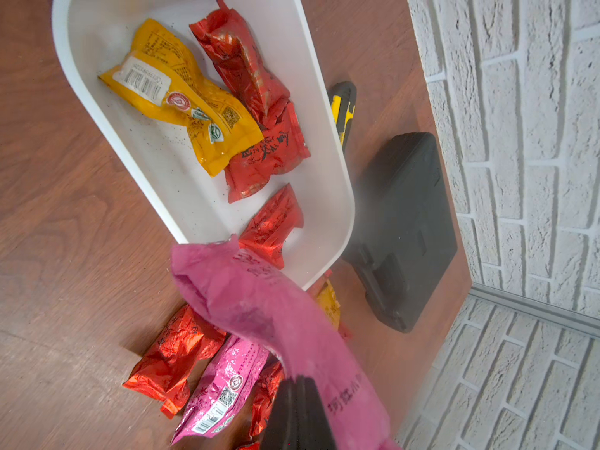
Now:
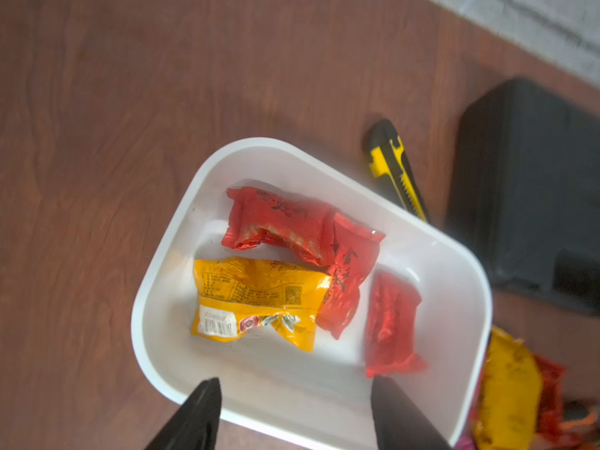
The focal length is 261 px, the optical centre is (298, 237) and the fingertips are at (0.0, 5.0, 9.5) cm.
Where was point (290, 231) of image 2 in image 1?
[256, 69]
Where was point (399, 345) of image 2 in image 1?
[272, 238]
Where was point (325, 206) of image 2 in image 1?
[284, 90]
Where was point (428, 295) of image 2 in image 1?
[307, 227]
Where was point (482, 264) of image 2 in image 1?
[356, 219]
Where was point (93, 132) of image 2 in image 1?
out of view
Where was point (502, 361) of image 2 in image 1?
[325, 303]
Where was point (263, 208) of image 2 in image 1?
[245, 34]
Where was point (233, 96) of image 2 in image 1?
out of view
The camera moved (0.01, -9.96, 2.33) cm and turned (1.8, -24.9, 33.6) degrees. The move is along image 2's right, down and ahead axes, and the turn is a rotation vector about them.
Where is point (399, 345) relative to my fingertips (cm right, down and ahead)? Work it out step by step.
In image 1: (272, 238)
Lens distortion: small
Corrected for the turn = (272, 238) rotated by (-1.8, 24.9, -33.6) degrees = (390, 227)
Parallax in y = 227 - 345 = -118 px
Pixels from centre = 227 - 237 = -10 px
Depth = (focal length · move down - pixels from centre · move ahead) / parallax = (261 · (-9.96) - (-10) · 2.33) / (-118) = (-2599.56 - (-23.3)) / (-118) = -2576.26 / (-118) = 21.8 cm
Right of the camera ≈ 8.5 cm
Down from the camera ≈ 8.4 cm
Offset = (right, down, depth) - fingertips = (8.5, 8.4, 21.8) - (0.0, 5.0, 9.5) = (8.5, 3.4, 12.3) cm
Between the fingers? no
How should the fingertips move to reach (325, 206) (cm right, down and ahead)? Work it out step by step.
In image 1: (284, 90)
Lens distortion: small
Corrected for the turn = (284, 90) rotated by (-1.8, 24.9, -33.6) degrees = (315, 100)
Parallax in y = 100 - 206 = -106 px
Pixels from centre = 100 - 237 = -137 px
Depth = (focal length · move down - pixels from centre · move ahead) / parallax = (261 · (-9.96) - (-137) · 2.33) / (-106) = (-2599.56 - (-319.21)) / (-106) = -2280.35 / (-106) = 21.5 cm
Right of the camera = (x - centre x) · depth / focal length = (325 - 298) · 21.5 / 261 = 2.2 cm
Down from the camera = (y - centre y) · depth / focal length = (206 - 237) · 21.5 / 261 = -2.6 cm
Offset = (right, down, depth) - fingertips = (2.2, -2.6, 21.5) - (0.0, 5.0, 9.5) = (2.2, -7.6, 12.0) cm
Between the fingers? no
